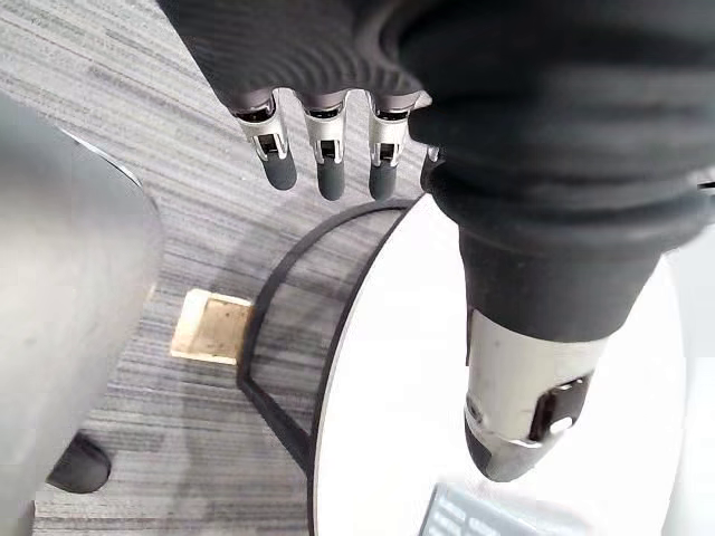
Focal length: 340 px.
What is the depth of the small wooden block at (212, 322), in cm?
61.8
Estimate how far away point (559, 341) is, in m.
0.070
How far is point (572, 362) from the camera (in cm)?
7.3
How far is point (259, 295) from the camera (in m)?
0.662
